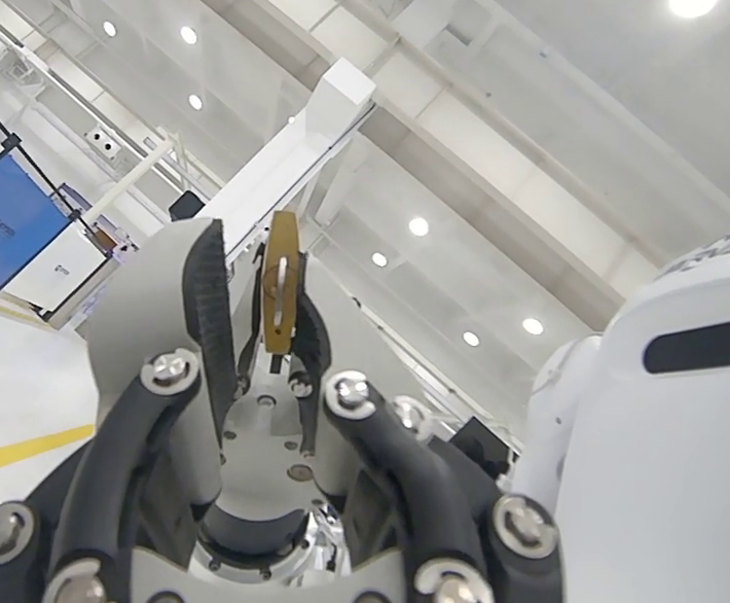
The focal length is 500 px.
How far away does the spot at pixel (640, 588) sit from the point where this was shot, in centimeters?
It's roughly 23.3 centimeters from the lens.
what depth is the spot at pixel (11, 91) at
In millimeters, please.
Approximately 5883 millimeters.
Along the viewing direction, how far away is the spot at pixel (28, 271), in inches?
Estimated at 158.7 inches.
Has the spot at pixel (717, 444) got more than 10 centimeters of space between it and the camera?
Yes.
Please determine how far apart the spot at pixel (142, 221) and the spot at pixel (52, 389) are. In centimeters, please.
The distance is about 372.3 centimeters.
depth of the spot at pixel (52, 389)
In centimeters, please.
Roughly 329.4 centimeters.
